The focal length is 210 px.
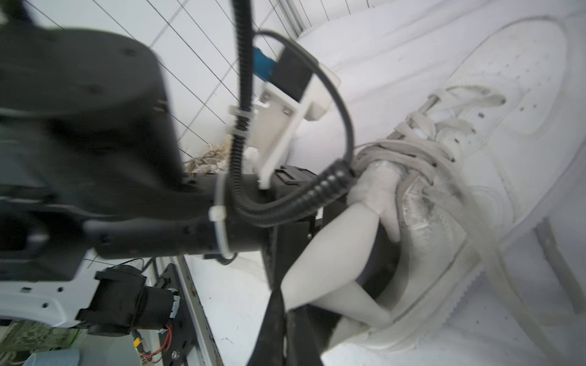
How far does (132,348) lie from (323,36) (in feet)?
2.787

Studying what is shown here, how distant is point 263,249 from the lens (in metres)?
0.141

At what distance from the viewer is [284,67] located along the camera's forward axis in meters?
0.131

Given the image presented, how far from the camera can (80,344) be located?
0.565 m

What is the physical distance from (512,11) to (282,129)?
0.391m

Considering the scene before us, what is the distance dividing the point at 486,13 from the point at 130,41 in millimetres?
460

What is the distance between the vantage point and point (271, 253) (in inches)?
4.92

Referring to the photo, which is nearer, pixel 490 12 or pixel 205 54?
pixel 490 12

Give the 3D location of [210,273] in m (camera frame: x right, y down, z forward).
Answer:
(-0.140, 0.161, 0.389)

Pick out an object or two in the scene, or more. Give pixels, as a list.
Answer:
- pale insole [330, 253]
- loose laces [421, 159]

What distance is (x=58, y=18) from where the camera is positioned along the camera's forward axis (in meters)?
0.421

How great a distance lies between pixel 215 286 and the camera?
1.200 feet

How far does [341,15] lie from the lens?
1.904 ft

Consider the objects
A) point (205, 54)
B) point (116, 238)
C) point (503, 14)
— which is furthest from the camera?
point (205, 54)

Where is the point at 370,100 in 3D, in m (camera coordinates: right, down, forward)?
(0.148, -0.133, 0.357)

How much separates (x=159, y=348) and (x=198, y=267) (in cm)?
13.5

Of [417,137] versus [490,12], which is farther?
[490,12]

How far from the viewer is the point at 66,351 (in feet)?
1.762
